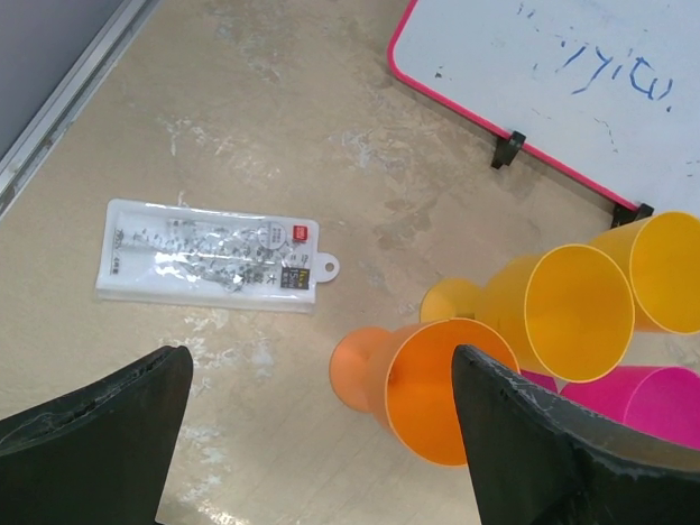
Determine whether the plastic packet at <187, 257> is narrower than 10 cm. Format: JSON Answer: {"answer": true}
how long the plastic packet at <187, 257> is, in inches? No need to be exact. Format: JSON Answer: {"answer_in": 8}
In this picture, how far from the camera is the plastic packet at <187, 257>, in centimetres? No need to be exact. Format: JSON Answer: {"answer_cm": 40}
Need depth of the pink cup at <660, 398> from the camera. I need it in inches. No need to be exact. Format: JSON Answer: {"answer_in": 13}
